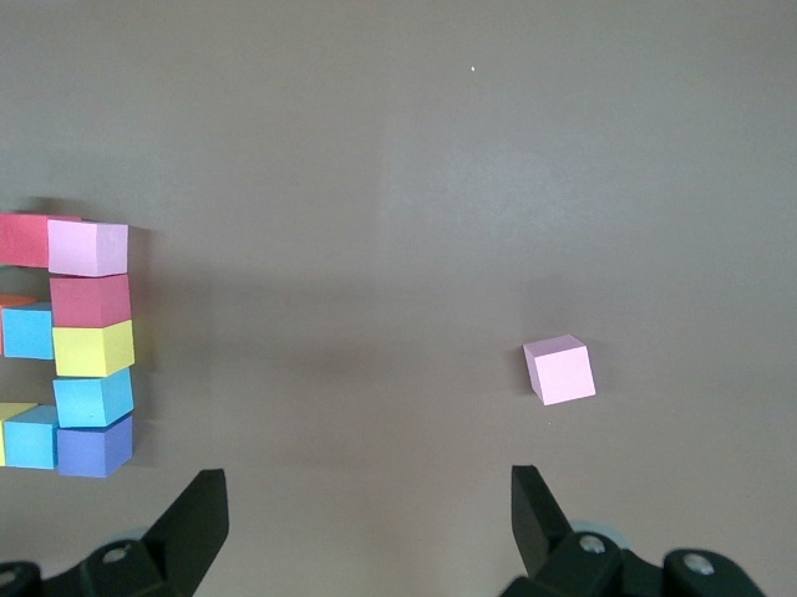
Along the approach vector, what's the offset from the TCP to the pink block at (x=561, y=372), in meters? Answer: approximately 0.382 meters
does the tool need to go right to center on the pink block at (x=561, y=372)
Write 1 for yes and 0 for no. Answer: 1
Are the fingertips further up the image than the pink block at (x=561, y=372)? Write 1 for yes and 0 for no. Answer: 0
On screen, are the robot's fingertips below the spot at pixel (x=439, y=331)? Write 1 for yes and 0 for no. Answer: 1
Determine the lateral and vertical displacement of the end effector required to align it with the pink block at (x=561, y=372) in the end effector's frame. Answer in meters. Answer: 0.198 meters to the right / 0.068 meters down
